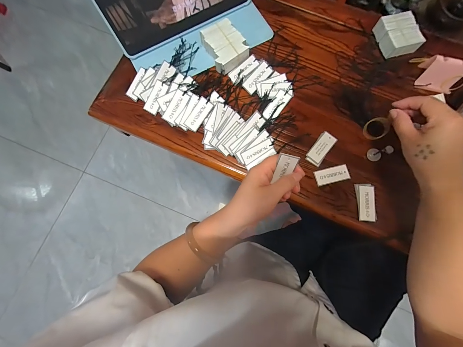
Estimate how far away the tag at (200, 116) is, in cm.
36.0
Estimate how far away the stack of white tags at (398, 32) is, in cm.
38.3
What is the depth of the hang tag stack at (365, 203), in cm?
32.9
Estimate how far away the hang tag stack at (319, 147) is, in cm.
35.4
